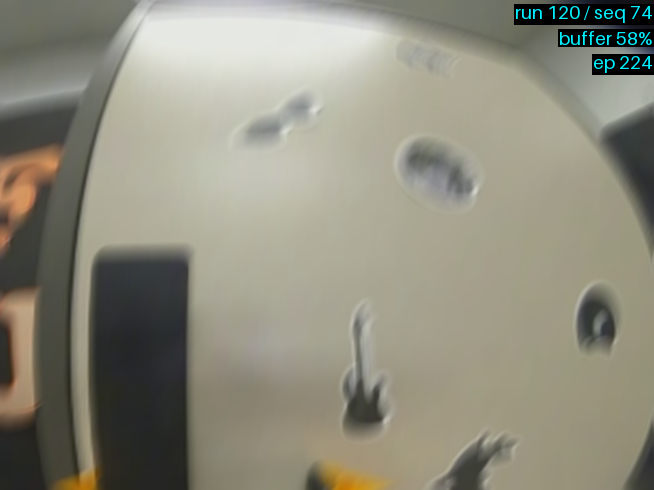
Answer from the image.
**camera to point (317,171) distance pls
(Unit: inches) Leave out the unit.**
7.3

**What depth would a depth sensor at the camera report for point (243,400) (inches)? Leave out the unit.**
5.4

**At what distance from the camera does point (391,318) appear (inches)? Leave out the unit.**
6.5

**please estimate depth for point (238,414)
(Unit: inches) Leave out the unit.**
5.3

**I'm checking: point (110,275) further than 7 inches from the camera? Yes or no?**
no

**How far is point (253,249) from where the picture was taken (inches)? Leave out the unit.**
6.3

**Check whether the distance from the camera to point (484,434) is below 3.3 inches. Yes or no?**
no

